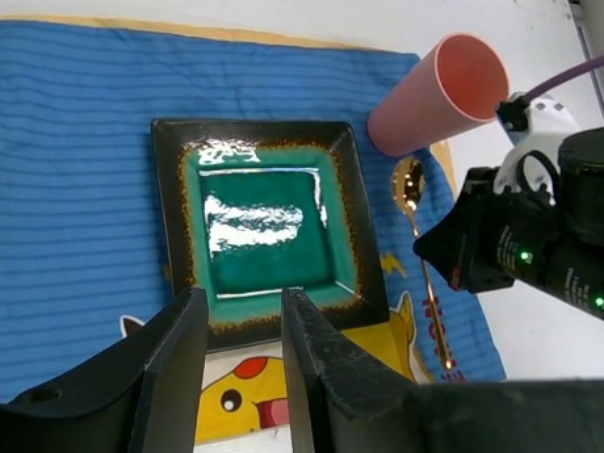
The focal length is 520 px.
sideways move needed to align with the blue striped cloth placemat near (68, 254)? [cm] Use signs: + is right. -15.0
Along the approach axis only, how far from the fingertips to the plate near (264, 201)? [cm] 25.3
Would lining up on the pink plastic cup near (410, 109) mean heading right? Yes
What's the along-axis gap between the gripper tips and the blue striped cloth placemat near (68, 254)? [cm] 17.4
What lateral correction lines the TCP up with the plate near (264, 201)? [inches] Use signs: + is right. 0.4
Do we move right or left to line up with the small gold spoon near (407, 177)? right
